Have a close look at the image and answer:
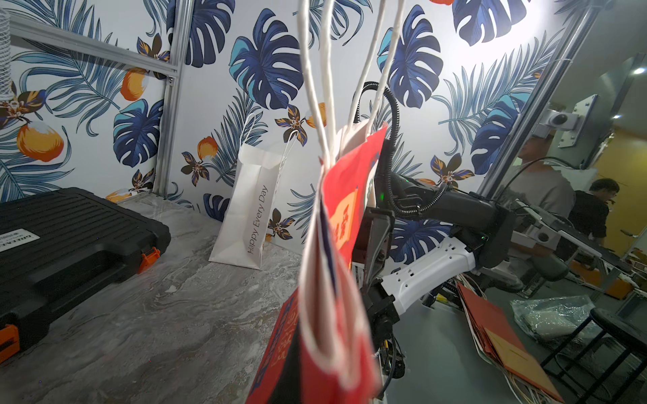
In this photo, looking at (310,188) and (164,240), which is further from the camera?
(310,188)

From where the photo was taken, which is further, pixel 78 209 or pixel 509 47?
pixel 509 47

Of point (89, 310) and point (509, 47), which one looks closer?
point (89, 310)

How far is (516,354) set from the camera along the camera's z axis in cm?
63.4

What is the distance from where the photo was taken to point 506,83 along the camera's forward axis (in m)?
0.615

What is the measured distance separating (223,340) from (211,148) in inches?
22.70

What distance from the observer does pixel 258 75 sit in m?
0.708

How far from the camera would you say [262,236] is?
605 mm

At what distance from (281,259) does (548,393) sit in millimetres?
761

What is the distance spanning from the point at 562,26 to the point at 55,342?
3.927 ft

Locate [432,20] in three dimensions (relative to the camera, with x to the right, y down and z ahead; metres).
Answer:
(0.303, -0.426, 0.603)

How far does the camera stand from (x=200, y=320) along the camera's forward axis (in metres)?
0.452

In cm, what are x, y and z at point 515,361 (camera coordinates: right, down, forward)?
(52.2, 42.6, 60.2)

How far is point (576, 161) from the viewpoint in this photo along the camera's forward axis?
1.692 feet

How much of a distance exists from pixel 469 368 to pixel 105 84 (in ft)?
3.738

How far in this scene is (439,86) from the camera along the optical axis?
2.097 ft

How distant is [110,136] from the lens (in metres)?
0.623
